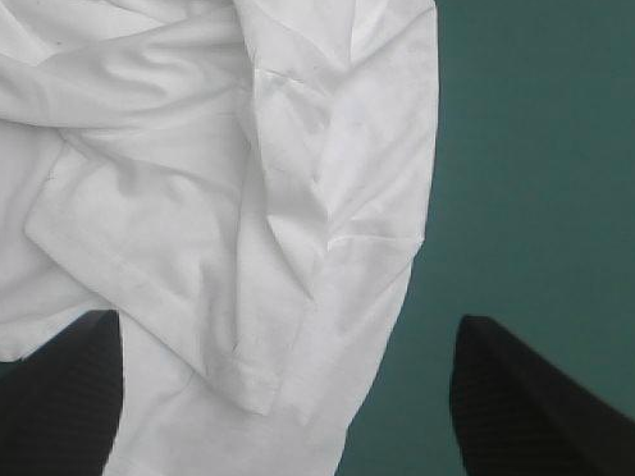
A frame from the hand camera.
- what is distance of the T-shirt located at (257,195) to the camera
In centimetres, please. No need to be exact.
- 35 centimetres
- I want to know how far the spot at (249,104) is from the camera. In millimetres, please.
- 357 millimetres
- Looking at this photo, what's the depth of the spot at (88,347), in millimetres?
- 101 millimetres
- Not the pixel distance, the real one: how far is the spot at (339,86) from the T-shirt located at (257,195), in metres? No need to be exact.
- 0.08 metres
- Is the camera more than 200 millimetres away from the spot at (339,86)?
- Yes
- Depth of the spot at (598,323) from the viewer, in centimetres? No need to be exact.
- 36 centimetres
